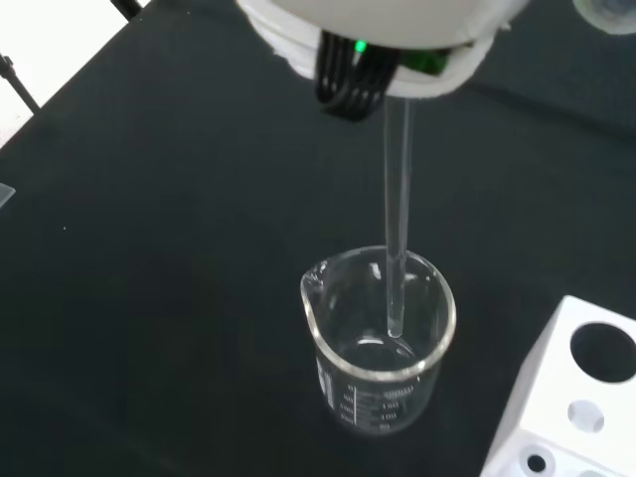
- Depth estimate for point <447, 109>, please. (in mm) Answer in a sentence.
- In camera coordinates, point <447, 109> has a depth of 483 millimeters.
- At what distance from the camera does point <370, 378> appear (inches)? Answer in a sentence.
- From the viewpoint of this photo, point <370, 378> is 10.4 inches away.
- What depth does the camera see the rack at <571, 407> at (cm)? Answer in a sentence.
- In camera coordinates, the rack at <571, 407> has a depth of 26.2 centimeters.
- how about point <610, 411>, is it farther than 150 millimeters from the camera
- yes
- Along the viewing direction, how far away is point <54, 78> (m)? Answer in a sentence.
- The z-distance from the camera to point <54, 78> is 1.610 meters.
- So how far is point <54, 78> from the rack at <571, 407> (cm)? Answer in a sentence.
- Measured in 3D, the distance from point <54, 78> to the rack at <571, 407> is 164.9 centimeters.
